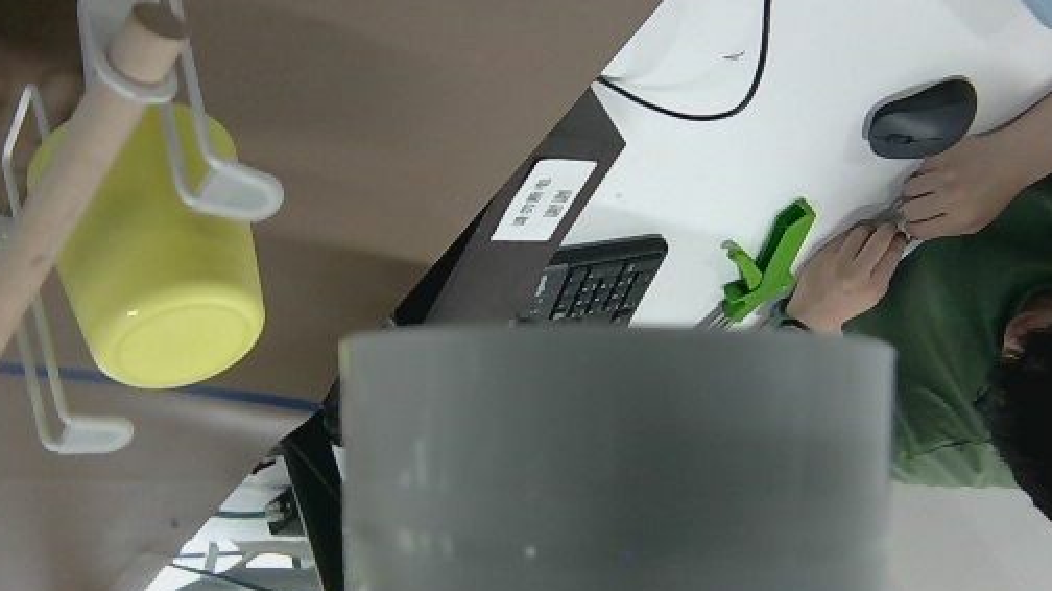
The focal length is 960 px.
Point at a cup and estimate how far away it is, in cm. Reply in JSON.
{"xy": [614, 533], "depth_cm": 8.1}
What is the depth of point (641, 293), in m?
0.922
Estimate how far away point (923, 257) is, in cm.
114.0
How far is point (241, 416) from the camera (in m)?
0.668
